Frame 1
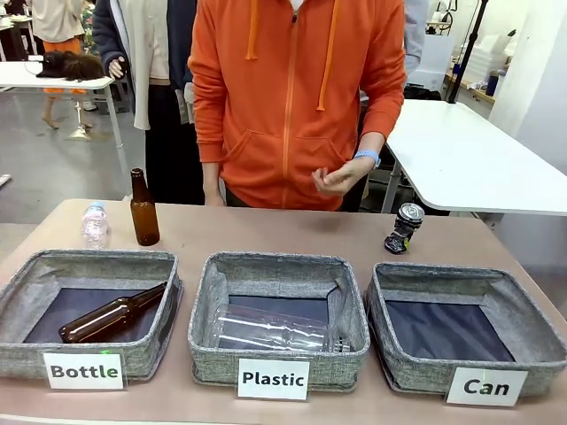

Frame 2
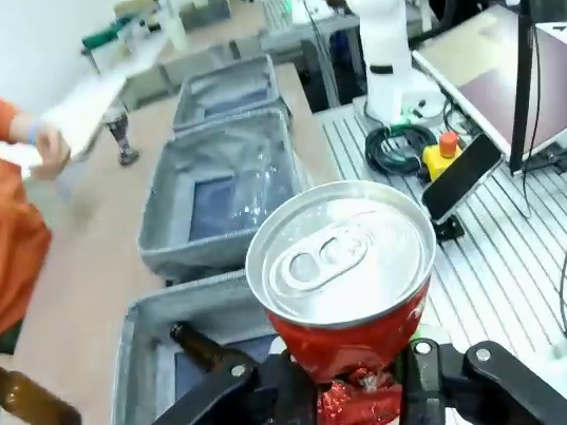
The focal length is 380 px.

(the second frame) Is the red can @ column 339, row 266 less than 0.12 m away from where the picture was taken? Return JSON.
{"value": true}
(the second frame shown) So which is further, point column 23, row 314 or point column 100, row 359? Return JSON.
{"value": "point column 23, row 314"}
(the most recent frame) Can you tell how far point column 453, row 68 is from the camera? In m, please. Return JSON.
{"value_m": 0.926}
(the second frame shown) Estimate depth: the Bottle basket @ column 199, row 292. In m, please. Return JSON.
{"value_m": 0.411}
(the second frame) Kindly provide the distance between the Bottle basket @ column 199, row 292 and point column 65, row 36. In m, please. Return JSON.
{"value_m": 2.792}
